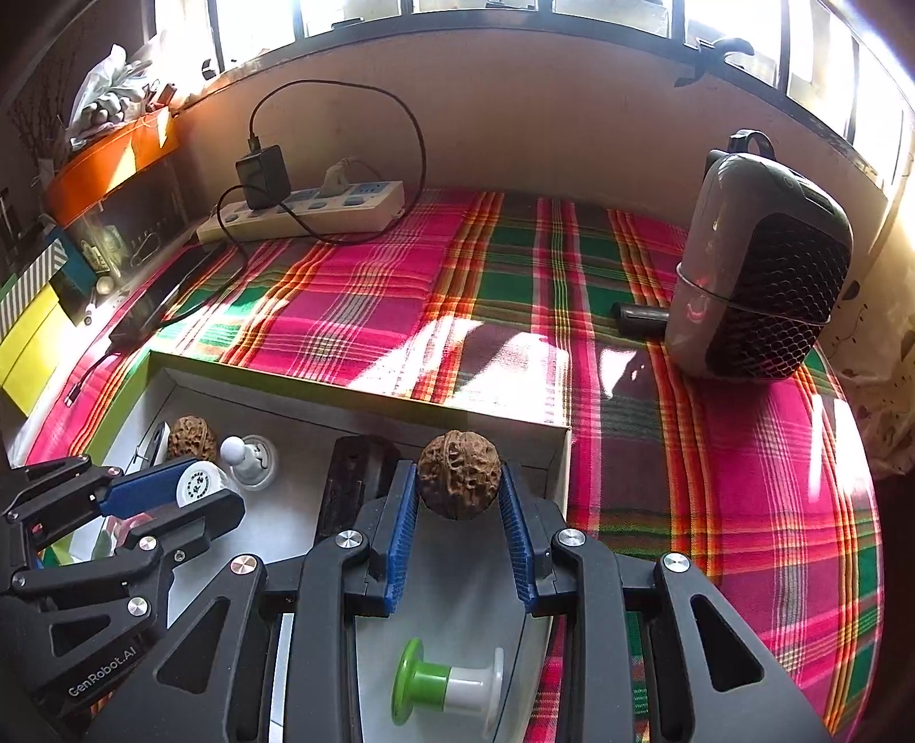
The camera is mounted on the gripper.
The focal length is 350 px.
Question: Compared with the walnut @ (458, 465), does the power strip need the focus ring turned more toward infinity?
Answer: yes

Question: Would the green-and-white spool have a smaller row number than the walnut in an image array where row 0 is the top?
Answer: no

